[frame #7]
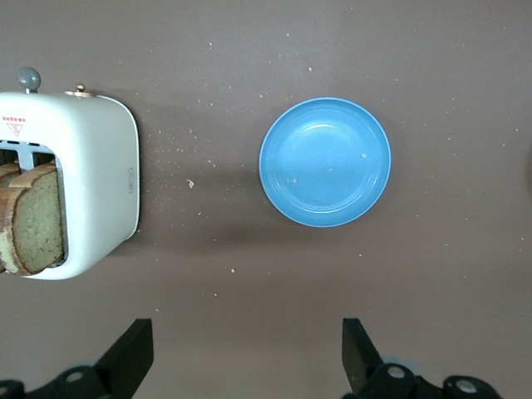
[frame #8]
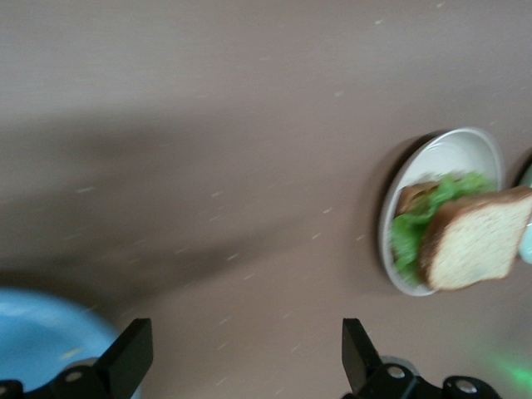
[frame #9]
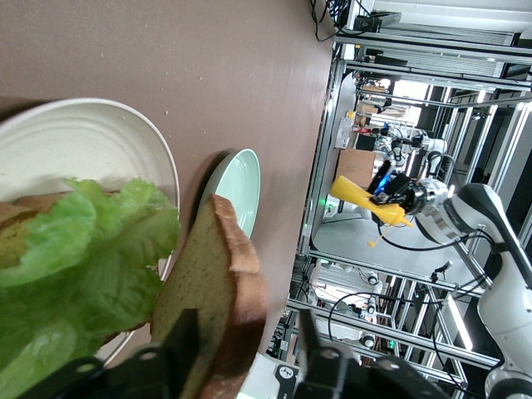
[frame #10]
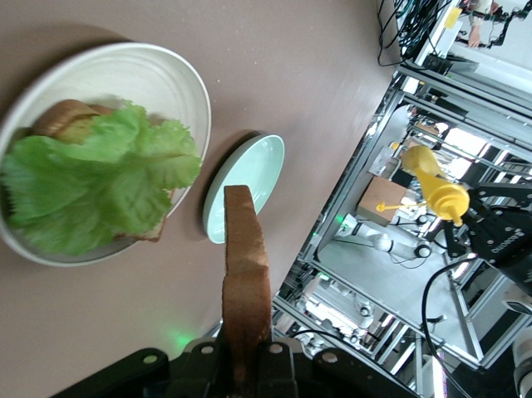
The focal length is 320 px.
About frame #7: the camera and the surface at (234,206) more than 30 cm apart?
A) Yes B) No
A)

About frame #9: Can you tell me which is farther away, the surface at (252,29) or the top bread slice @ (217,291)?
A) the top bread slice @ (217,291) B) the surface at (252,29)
B)

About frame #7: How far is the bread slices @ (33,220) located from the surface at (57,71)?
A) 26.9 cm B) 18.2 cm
A)

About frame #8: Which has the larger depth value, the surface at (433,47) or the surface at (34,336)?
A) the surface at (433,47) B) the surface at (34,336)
A)

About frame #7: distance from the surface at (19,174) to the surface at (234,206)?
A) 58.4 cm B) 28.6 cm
B)

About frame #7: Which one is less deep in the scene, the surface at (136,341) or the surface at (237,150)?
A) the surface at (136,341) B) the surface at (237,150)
A)

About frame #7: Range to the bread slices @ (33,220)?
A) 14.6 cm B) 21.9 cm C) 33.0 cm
C)

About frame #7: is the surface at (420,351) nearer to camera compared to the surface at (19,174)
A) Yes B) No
B)

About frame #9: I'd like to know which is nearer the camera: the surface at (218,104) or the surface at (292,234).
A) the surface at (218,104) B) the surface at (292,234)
A)

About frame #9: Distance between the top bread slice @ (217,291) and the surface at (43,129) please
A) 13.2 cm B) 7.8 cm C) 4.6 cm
A)

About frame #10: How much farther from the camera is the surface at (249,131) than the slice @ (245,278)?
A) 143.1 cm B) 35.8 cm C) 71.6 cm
B)

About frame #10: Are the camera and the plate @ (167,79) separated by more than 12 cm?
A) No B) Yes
B)

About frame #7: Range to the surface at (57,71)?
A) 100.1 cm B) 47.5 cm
B)

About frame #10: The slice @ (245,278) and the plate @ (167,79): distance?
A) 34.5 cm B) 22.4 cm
B)

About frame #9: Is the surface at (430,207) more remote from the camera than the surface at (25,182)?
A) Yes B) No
A)

